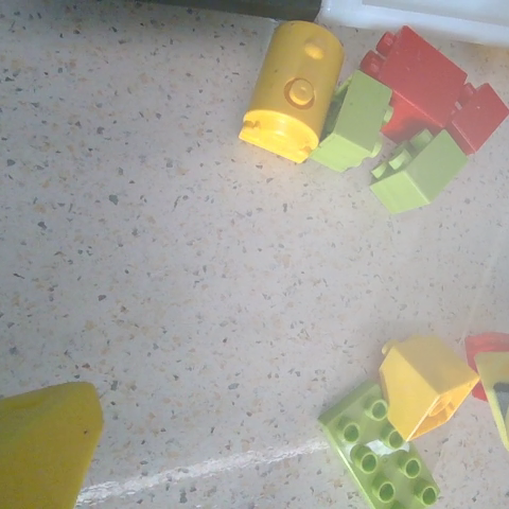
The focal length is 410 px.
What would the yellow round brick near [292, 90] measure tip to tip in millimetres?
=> 54mm.
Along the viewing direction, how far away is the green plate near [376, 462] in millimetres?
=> 180mm.
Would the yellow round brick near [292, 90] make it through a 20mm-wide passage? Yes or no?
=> No.
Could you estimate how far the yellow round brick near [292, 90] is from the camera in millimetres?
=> 163mm.
